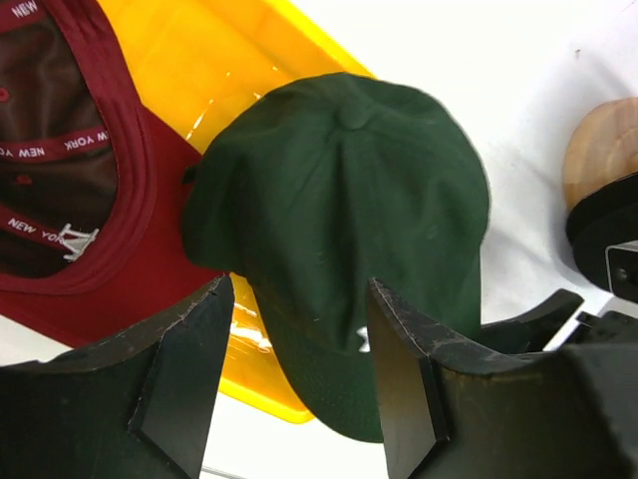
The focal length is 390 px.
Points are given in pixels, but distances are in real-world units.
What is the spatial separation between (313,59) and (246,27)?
5.5cm

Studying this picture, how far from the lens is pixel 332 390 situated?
0.830ft

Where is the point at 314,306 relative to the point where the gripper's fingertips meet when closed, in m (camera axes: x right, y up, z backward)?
(0.007, -0.019, -0.071)

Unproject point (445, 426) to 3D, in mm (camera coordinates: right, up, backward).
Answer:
(21, -29, -61)

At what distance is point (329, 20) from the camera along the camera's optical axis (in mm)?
324

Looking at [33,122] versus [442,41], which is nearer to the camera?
[33,122]

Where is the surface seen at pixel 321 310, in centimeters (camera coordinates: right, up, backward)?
(0.6, -3.8, -22.0)

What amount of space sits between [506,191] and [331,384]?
0.934ft

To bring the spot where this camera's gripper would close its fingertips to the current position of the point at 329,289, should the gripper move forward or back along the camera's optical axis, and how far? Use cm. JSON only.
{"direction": "forward", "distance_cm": 7.2}

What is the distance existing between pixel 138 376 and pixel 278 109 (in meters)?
0.180

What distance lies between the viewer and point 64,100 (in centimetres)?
27.3

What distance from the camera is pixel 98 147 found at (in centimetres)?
28.3

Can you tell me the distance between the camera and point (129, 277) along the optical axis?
0.256 m

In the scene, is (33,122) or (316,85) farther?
(33,122)

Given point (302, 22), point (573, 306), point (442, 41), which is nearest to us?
point (302, 22)

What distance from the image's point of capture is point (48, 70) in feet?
0.877

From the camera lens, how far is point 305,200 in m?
0.209

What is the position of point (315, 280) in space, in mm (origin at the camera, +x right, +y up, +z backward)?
(2, -21, -221)

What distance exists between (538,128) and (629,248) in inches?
6.83

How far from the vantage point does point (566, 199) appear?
43.1cm

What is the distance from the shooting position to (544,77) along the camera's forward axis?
401mm

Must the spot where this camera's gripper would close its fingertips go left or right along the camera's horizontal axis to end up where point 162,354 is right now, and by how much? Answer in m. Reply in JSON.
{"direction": "left", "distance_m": 0.027}

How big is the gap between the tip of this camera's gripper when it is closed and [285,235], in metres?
0.068

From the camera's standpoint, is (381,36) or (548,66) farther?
(548,66)

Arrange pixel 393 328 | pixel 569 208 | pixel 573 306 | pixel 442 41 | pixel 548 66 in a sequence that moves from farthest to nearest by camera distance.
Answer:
pixel 569 208 > pixel 548 66 > pixel 442 41 > pixel 573 306 > pixel 393 328

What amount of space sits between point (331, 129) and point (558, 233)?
35.6cm

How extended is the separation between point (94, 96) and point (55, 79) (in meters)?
0.026
